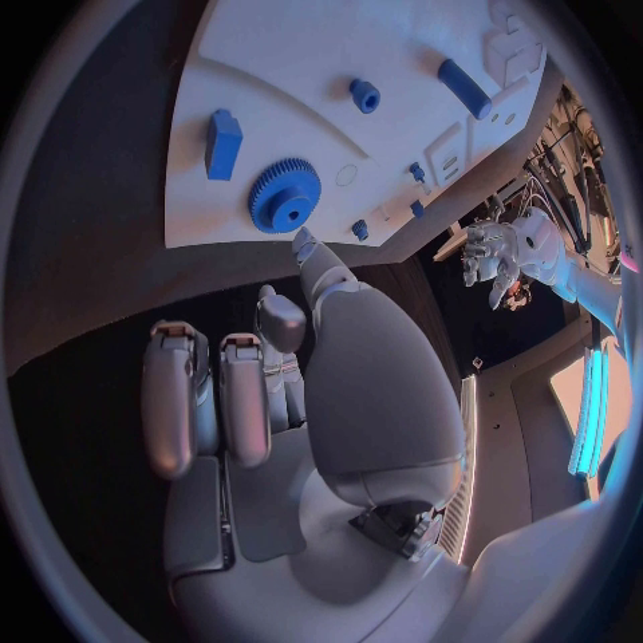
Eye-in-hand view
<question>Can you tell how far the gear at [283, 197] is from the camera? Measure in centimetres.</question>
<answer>11.7</answer>
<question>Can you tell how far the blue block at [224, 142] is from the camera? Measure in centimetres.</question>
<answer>5.7</answer>
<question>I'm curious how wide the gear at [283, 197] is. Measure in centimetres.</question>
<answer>5.7</answer>
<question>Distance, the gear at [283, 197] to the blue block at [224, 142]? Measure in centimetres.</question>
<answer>6.3</answer>
